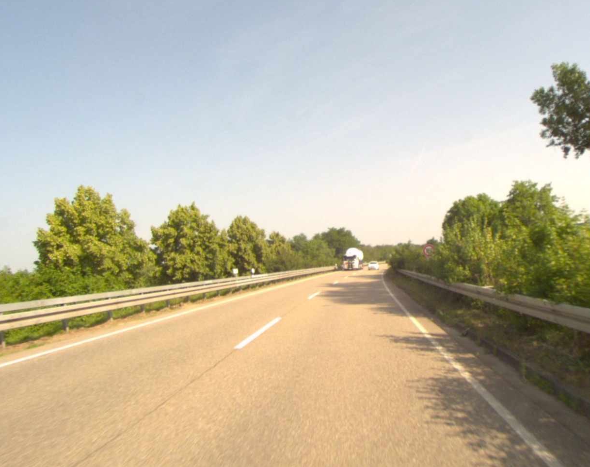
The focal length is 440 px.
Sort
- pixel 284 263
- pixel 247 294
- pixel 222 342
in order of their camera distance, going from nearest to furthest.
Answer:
pixel 222 342 → pixel 247 294 → pixel 284 263

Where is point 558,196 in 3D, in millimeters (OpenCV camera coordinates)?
(33511, -4691, 52401)

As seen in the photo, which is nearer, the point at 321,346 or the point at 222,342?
the point at 321,346

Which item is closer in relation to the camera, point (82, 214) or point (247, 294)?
point (247, 294)

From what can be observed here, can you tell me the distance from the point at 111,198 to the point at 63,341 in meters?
23.5

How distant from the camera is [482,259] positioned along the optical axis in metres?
10.6

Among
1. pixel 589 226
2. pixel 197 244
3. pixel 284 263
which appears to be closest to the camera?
pixel 589 226

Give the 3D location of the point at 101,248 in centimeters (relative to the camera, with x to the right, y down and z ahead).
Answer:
(-1179, 106, 2936)

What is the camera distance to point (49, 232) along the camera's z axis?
29851 millimetres

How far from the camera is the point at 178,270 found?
43.5 m

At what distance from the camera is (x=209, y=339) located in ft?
33.7

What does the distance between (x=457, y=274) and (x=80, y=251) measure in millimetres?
26010

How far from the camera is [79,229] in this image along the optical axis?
3046 cm

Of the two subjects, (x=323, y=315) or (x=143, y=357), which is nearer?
(x=143, y=357)

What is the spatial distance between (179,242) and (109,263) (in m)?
16.6

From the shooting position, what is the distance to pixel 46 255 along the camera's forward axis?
30978 millimetres

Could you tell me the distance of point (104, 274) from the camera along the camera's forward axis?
3005 cm

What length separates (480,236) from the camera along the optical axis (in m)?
10.9

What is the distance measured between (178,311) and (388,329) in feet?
31.6

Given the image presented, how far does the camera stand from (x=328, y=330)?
1072 centimetres

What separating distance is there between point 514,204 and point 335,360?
170 feet

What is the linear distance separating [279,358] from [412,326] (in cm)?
426

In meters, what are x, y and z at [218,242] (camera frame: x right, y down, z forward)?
(-7.44, 1.12, 46.61)
